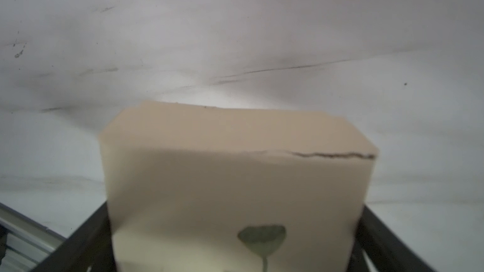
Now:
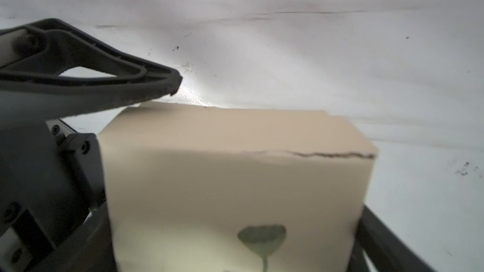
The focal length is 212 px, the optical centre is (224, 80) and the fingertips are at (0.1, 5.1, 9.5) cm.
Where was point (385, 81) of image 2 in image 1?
[386, 136]
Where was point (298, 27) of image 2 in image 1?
[273, 87]
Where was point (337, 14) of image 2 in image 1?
[317, 67]
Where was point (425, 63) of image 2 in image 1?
[430, 110]
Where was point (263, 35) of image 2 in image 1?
[233, 99]
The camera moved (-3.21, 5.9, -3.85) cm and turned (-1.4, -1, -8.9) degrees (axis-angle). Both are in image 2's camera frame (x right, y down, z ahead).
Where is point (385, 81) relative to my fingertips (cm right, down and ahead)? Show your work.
Match in image 1: (386, 136)
Lens distortion: small
With the camera's turn undone = (386, 136) rotated by (1.4, 1, 8.9) degrees = (380, 156)
Shift in y = 156 − 81 = 75 px
Pixels from centre = 156 − 80 = 76 px
Depth = (focal length × move down − pixels from centre × move ahead) ÷ shift = (212 × 5.9 − 76 × (-3.85)) ÷ 75 = (1250.8 − (-292.6)) ÷ 75 = 1543.4 ÷ 75 = 20.6 cm
Right of the camera = (x − centre x) × depth ÷ focal length = (385 − 224) × 20.6 ÷ 212 = 15.6 cm
Down from the camera = (y − centre y) × depth ÷ focal length = (81 − 80) × 20.6 ÷ 212 = 0.1 cm
From the fingertips = (right, down, depth) − fingertips = (15.6, 0.1, 20.6) − (0.1, 5.1, 9.5) = (15.5, -5.0, 11.1) cm
Would the fingertips close on that exact spot? no
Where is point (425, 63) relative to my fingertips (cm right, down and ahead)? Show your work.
Match in image 1: (430, 110)
Lens distortion: small
With the camera's turn undone = (430, 110) rotated by (1.4, 1, 8.9) degrees = (429, 137)
Shift in y = 137 − 63 = 74 px
Pixels from centre = 137 − 80 = 57 px
Depth = (focal length × move down − pixels from centre × move ahead) ÷ shift = (212 × 5.9 − 57 × (-3.85)) ÷ 74 = (1250.8 − (-219.45)) ÷ 74 = 1470.25 ÷ 74 = 19.9 cm
Right of the camera ≈ 19.0 cm
Down from the camera ≈ -1.5 cm
From the fingertips = (right, down, depth) − fingertips = (19.0, -1.5, 19.9) − (0.1, 5.1, 9.5) = (18.9, -6.6, 10.4) cm
Would the fingertips close on that exact spot? no
